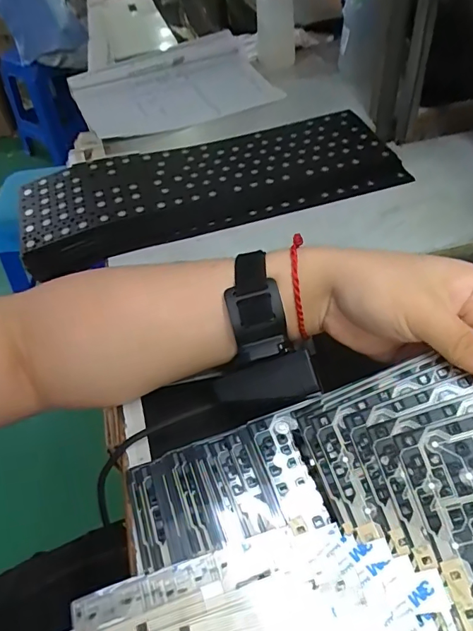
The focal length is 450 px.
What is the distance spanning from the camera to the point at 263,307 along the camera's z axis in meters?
0.292

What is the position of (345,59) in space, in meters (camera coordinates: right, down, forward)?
(0.178, -0.417, 0.732)

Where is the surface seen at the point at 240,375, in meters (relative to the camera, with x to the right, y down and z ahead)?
(0.003, 0.041, 0.306)

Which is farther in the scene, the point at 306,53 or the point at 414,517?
the point at 306,53

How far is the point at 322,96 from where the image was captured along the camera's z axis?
0.717 m

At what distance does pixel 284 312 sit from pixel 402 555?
151 mm

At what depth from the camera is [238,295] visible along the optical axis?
29.5 centimetres

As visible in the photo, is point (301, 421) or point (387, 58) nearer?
point (301, 421)

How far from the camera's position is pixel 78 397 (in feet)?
1.065

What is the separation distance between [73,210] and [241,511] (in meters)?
0.364

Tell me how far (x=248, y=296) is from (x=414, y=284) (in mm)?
102

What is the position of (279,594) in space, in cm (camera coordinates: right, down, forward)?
(2.1, 13.9, 22.3)

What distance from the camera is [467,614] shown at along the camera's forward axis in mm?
208

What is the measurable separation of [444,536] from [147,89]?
0.772m

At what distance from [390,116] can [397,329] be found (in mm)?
463

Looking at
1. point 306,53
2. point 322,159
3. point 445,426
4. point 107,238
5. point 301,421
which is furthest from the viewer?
point 306,53

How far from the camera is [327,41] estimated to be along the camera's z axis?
854 mm

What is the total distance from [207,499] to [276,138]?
0.453 m

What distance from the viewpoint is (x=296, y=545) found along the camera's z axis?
0.238 meters

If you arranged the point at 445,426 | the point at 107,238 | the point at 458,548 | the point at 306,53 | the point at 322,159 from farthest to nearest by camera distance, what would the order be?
the point at 306,53
the point at 322,159
the point at 107,238
the point at 445,426
the point at 458,548

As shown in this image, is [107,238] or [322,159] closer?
[107,238]

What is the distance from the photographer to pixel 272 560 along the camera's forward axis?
9.19 inches

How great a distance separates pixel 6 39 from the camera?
5.110 ft
